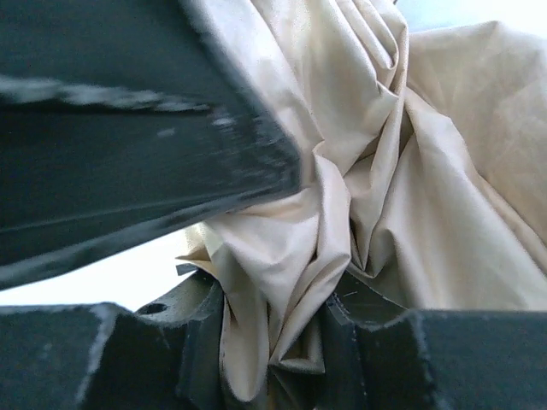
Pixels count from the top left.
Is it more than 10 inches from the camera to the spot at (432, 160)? no
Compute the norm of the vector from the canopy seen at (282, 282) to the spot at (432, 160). 2.9 inches
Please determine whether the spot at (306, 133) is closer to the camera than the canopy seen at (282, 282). no
